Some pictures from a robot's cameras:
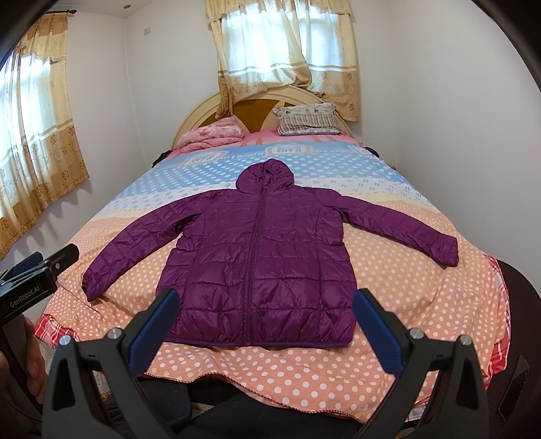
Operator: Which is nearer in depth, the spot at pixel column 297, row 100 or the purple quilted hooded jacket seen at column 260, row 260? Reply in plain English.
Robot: The purple quilted hooded jacket seen at column 260, row 260, it seems.
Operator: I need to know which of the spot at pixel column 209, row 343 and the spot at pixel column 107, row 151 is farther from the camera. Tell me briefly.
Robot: I'd go with the spot at pixel column 107, row 151.
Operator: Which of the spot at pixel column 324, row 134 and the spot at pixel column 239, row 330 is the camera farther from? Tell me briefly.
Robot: It's the spot at pixel column 324, row 134.
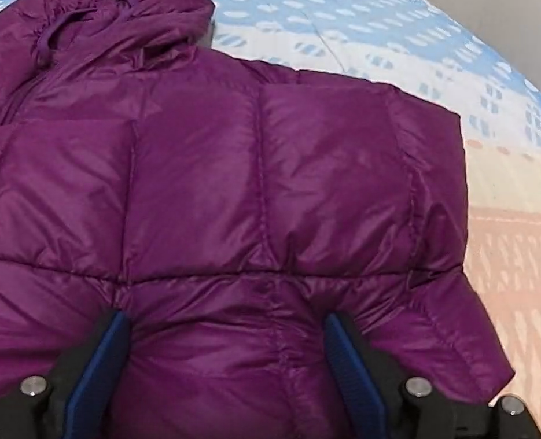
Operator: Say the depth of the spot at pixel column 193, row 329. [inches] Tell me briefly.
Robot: Around 4 in.
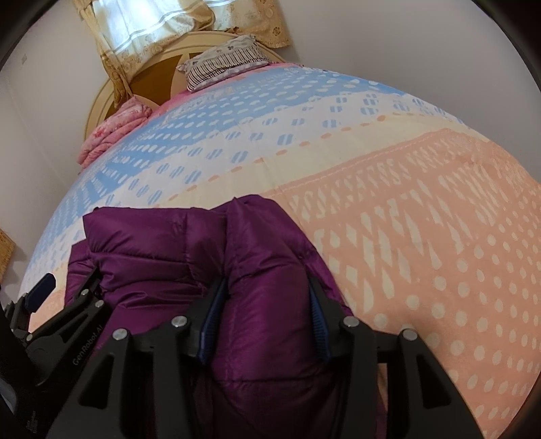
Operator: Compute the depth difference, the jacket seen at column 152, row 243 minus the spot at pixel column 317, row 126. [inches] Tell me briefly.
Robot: -7 in.
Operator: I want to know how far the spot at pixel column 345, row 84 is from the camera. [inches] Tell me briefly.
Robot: It's 17 in away.
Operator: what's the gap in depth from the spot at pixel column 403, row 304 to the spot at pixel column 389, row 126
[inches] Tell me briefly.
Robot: Just about 5 in.
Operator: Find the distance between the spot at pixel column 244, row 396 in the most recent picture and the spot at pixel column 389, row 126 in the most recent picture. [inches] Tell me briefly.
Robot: Around 13 in.
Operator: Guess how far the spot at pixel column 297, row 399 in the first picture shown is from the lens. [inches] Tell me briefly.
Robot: About 9 in.
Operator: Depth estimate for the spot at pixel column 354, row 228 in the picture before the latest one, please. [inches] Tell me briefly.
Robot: 5 in, roughly.
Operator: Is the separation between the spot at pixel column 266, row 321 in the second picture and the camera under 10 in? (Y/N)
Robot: Y.
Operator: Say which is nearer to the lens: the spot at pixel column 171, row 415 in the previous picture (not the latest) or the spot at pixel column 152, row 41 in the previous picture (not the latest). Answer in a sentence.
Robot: The spot at pixel column 171, row 415 in the previous picture (not the latest) is the nearer one.
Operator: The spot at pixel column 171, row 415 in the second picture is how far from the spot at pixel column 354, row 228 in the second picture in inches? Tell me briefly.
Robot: Around 3 in.
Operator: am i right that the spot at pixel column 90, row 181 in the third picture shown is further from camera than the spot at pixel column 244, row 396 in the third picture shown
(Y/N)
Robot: Y.
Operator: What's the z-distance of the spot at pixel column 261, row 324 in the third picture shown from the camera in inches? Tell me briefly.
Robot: It's about 3 in away.
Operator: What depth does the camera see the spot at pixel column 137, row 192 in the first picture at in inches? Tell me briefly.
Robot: Estimated at 41 in.
